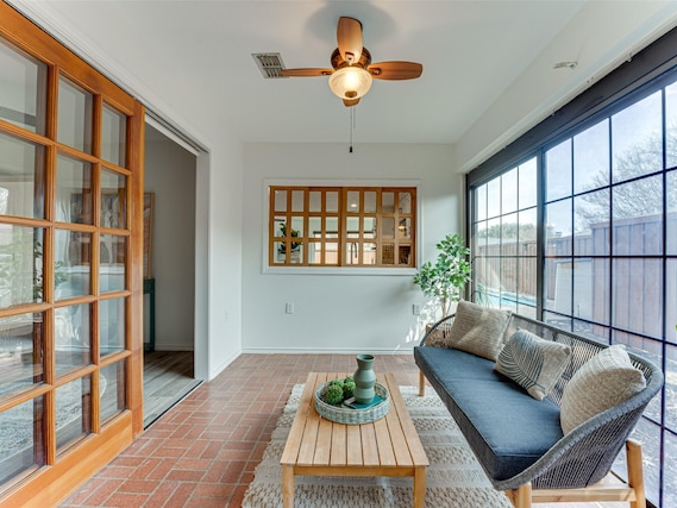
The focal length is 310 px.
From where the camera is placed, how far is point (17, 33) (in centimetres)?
141

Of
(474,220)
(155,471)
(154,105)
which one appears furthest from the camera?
(474,220)

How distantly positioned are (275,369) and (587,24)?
12.2 ft

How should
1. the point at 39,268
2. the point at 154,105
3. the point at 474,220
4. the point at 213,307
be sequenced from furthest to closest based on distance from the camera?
the point at 474,220, the point at 213,307, the point at 154,105, the point at 39,268

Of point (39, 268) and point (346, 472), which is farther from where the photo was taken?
point (39, 268)

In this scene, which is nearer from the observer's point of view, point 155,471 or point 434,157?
point 155,471

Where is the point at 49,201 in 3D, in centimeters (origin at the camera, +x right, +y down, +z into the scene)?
(-142, -26, 158)

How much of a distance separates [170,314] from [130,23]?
319cm

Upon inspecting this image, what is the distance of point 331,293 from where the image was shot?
3.97 meters

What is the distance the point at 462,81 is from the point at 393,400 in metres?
2.51

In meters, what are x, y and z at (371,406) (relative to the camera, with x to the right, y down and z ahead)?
(0.18, 0.81, 1.64)

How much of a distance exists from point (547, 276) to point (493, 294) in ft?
3.17

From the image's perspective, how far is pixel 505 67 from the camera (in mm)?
2340

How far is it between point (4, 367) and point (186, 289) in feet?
9.00

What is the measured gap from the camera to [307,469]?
4.31 ft

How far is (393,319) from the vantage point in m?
3.94

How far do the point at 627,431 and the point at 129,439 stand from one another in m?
2.69

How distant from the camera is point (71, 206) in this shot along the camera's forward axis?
173 centimetres

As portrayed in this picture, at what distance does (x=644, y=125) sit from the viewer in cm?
159

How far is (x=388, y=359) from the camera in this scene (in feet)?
12.2

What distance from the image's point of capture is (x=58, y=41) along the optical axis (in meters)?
1.61

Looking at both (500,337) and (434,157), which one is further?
(434,157)

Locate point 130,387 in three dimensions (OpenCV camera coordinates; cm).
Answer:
(-137, 88, 209)
